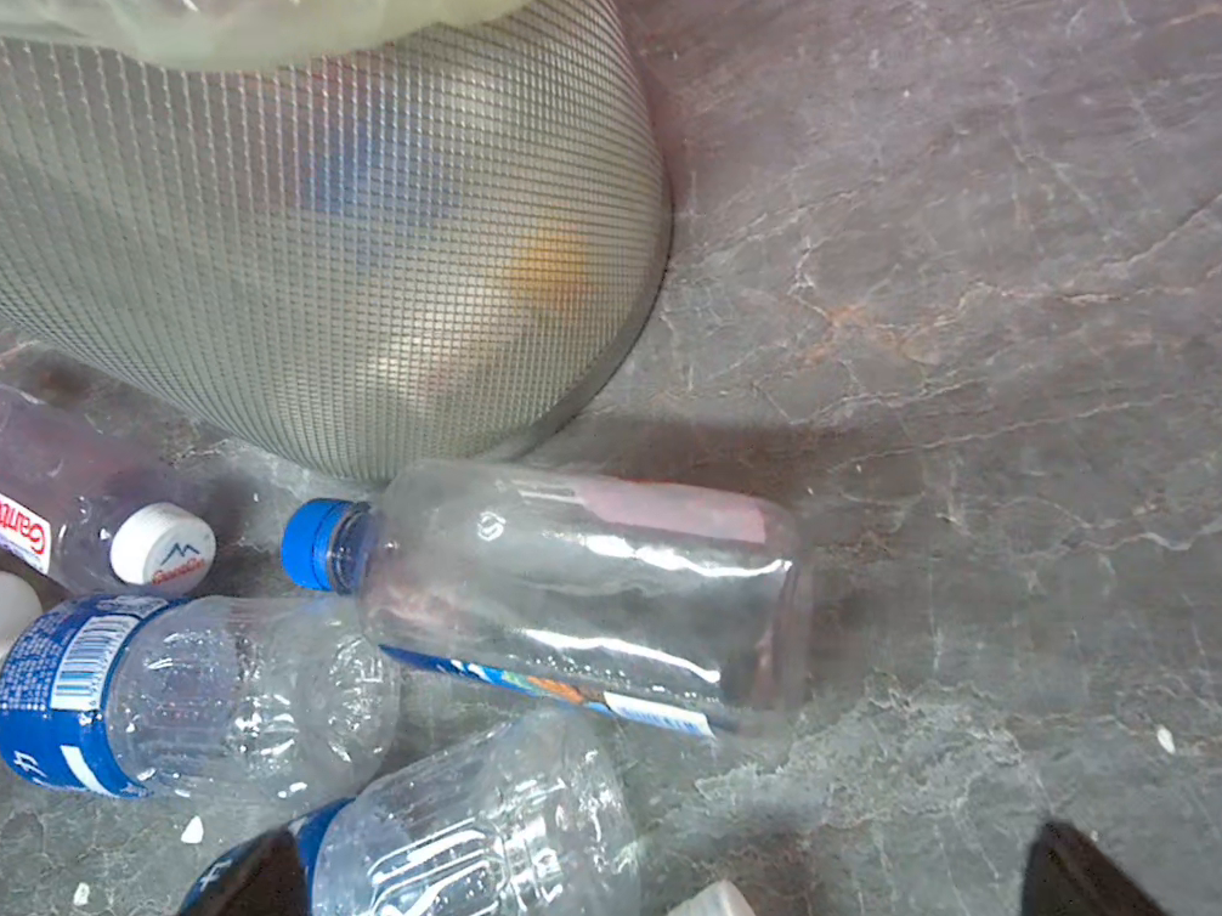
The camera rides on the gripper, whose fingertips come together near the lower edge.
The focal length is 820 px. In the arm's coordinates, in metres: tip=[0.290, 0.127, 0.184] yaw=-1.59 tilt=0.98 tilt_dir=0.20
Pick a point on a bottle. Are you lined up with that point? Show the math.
Bottle: at (72, 498)
Going straight down, the gripper lands at: (826, 865)
Error right in the picture ≈ -0.264 m
Error up in the picture ≈ 0.118 m
Picture right, in the arm's axes = (cos(yaw), sin(yaw)) = (cos(-1.59), sin(-1.59)) = (-0.019, -1.000)
Picture up, in the arm's axes = (-sin(yaw), cos(yaw)) = (1.000, -0.019)
Move = error right × picture right + error up × picture up = -0.264 × (-0.019, -1.000) + 0.118 × (1.000, -0.019) = (0.123, 0.262) m
New position = tip + move = (0.290, 0.127) + (0.123, 0.262) = (0.413, 0.389) m
Length of the move = √(0.123² + 0.262²) = 0.289 m
Lined up (within 0.02 m)? 0.289 ≥ 0.02, so no
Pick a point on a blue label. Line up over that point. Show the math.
Blue label: at (47, 716)
Going straight down, the gripper lands at: (826, 865)
Error right in the picture ≈ -0.235 m
Error up in the picture ≈ 0.041 m
Picture right, in the arm's axes = (cos(yaw), sin(yaw)) = (cos(-1.59), sin(-1.59)) = (-0.019, -1.000)
Picture up, in the arm's axes = (-sin(yaw), cos(yaw)) = (1.000, -0.019)
Move = error right × picture right + error up × picture up = -0.235 × (-0.019, -1.000) + 0.041 × (1.000, -0.019) = (0.045, 0.234) m
New position = tip + move = (0.290, 0.127) + (0.045, 0.234) = (0.335, 0.361) m
Length of the move = √(0.045² + 0.234²) = 0.238 m
Lined up before the move (within 0.02 m)? 0.238 ≥ 0.02, so no
